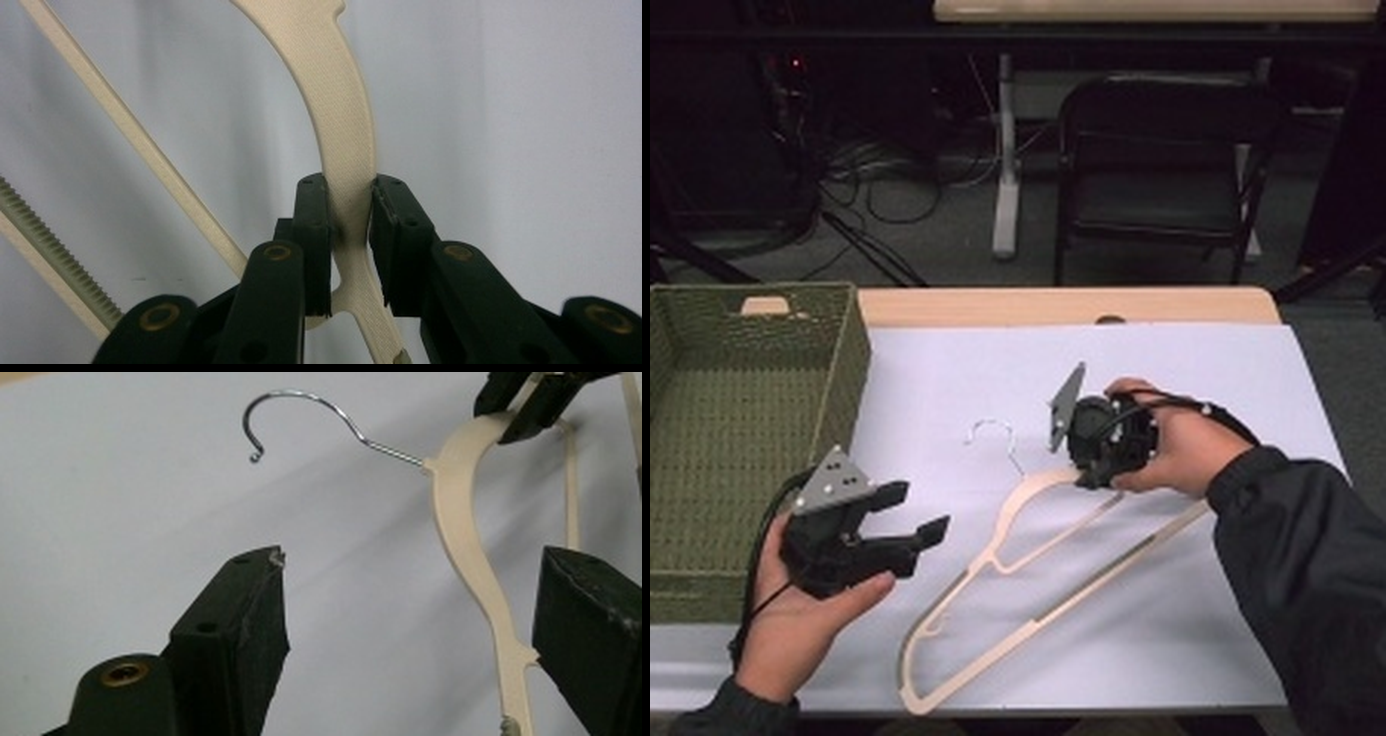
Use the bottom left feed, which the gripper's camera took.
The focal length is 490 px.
Query: What's the depth of the spot at pixel [212, 373] in this frame? Write numbers in words.
Result: Thirty-nine centimetres.
Query: How far from the camera would you say the spot at pixel [174, 489] is? Write numbers in words.
Result: Thirty-one centimetres.
Query: Give me the difference in range between the spot at pixel [227, 417] and the spot at pixel [19, 726], the first being farther. Write numbers in words.
Result: Fourteen centimetres.
Query: Let me check the distance from the spot at pixel [319, 696] to the spot at pixel [212, 373]. Write numbers in words.
Result: Twenty-seven centimetres.
Query: Which sits further from the lens, the spot at pixel [520, 413] or the spot at pixel [618, 467]?
Result: The spot at pixel [618, 467].
Query: From the camera, how far is the spot at pixel [319, 696]? Write numbers in words.
Result: Twenty-two centimetres.
